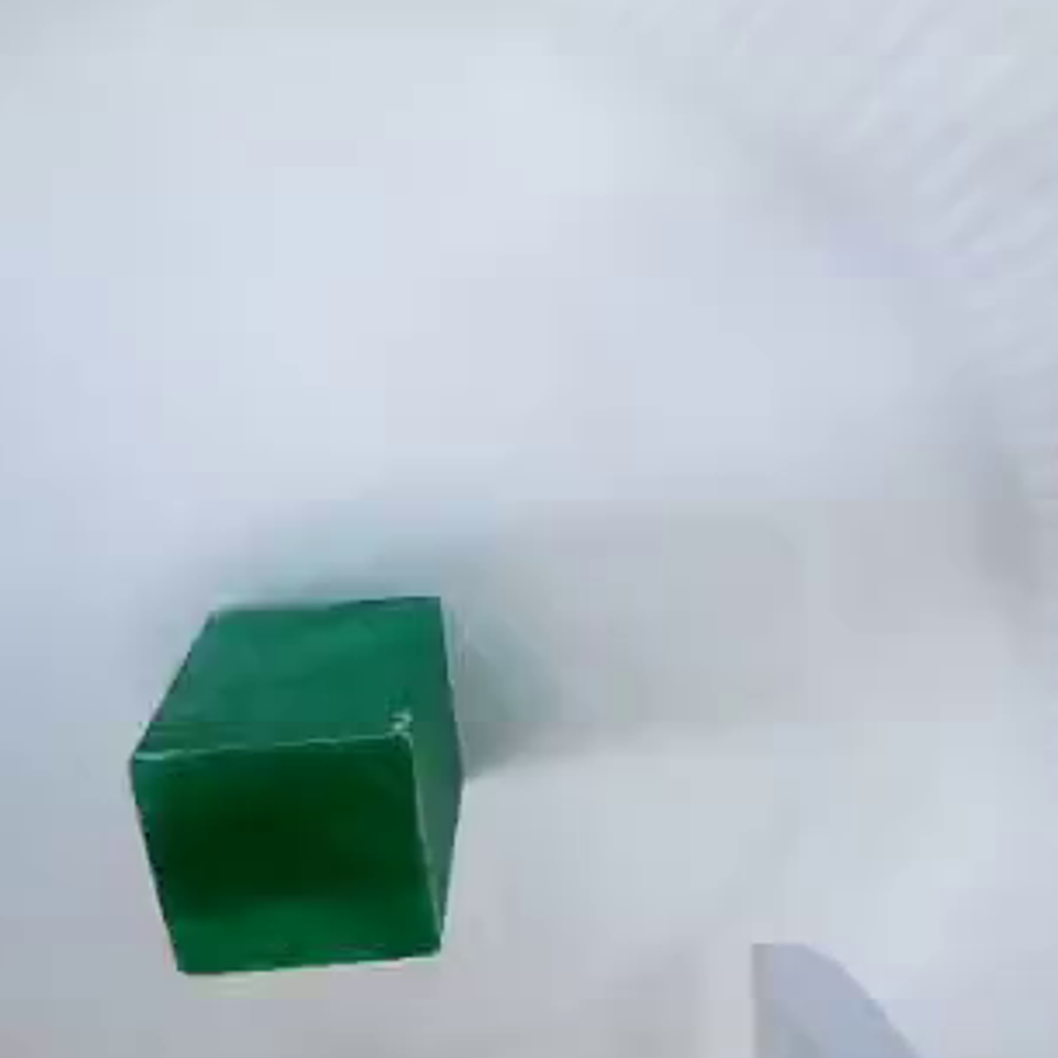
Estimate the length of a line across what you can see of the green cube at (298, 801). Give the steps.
Real size ≈ 3.3 cm
Edge pixels: (283, 604), (311, 967)
Size in pixels = √((311 - 283)² + (967 - 604)²) = 364 px
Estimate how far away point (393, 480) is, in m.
0.114
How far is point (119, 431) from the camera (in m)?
0.111
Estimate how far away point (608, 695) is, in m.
0.124
